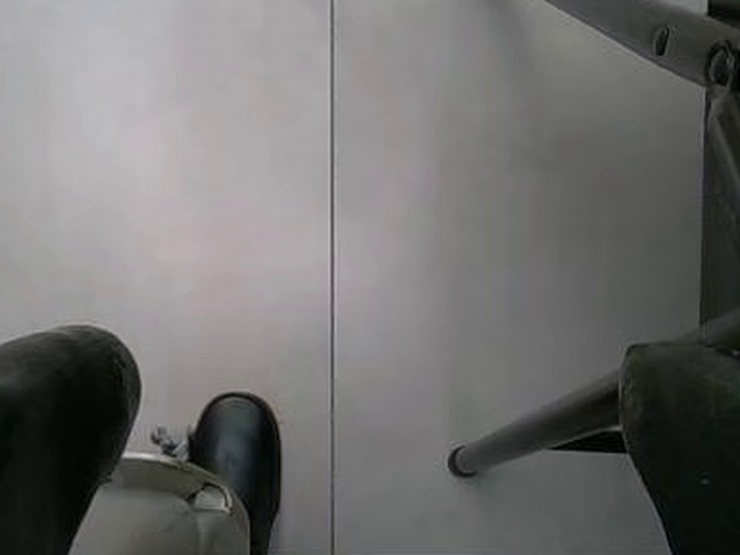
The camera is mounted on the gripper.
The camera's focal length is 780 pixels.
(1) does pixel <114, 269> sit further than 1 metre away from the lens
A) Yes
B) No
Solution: B)
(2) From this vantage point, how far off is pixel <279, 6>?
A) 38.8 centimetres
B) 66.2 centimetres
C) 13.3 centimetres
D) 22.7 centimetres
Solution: B)
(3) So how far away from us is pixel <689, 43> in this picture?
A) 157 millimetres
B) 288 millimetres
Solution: B)
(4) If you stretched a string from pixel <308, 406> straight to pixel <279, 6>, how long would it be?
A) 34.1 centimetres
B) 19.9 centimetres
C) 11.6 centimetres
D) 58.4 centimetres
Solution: A)
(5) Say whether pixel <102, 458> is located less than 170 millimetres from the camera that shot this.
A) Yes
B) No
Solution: A)
